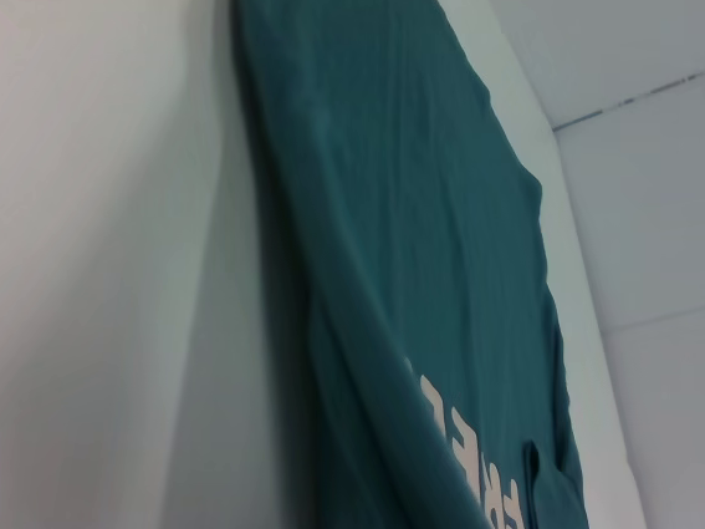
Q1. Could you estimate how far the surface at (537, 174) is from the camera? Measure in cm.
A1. 100.2 cm

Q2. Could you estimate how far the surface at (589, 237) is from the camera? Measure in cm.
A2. 118.3 cm

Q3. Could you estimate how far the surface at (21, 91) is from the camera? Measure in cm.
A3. 21.0 cm

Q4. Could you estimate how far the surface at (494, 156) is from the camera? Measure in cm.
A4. 76.7 cm

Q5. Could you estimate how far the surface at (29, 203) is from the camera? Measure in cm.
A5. 20.0 cm

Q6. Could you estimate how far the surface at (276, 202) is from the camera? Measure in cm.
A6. 32.6 cm

